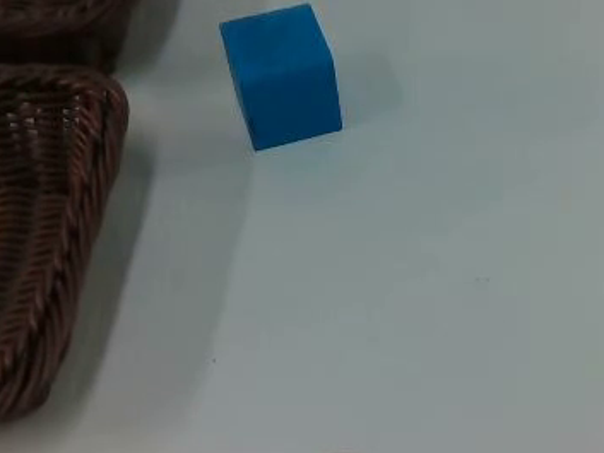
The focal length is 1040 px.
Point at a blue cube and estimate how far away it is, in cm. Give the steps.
Position in the image: (283, 74)
Endpoints: (268, 12), (300, 140)
Size in pixels = √((300 − 268)² + (140 − 12)²) = 132 px
Physical size ≈ 6.8 cm
Distance from the camera = focal length × physical size ÷ size in pixels = 1040 × 6.8 ÷ 132 = 53.6 cm
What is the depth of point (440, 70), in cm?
58.4
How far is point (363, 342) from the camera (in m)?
0.466
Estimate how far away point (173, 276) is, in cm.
49.5
